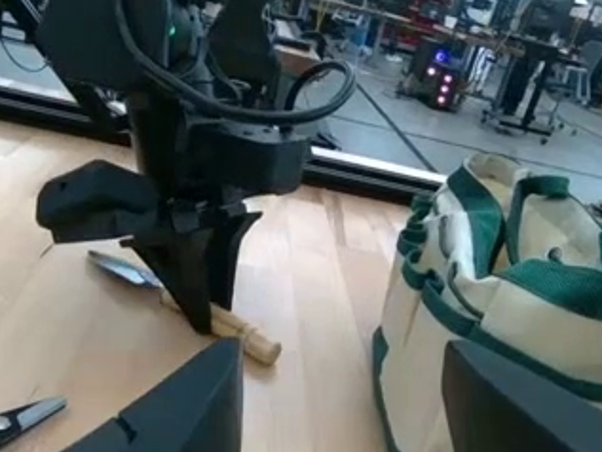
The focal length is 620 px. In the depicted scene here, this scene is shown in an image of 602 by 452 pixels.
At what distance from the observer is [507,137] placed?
4112 millimetres

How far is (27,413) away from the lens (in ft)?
0.940

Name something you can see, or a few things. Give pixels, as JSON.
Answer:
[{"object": "wooden-handled trowel", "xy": [244, 335]}]

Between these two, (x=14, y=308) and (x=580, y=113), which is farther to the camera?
(x=580, y=113)

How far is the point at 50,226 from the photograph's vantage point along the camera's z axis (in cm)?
34.4

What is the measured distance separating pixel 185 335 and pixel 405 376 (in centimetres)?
14.7

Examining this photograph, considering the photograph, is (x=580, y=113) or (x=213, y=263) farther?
(x=580, y=113)

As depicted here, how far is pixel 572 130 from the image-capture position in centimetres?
438.7

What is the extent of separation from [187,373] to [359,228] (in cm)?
56.2

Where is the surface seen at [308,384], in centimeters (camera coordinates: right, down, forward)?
(0.5, 9.9, 37.8)

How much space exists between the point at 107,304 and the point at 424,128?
3.562 meters

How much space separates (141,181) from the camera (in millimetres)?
342

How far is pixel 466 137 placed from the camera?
12.537 ft

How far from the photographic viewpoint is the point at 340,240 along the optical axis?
60.4 cm

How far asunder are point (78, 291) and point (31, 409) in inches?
4.96

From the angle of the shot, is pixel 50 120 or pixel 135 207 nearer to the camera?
pixel 135 207

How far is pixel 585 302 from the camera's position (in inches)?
10.03

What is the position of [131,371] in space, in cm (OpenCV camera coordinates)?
(-9.6, 8.3, 34.6)
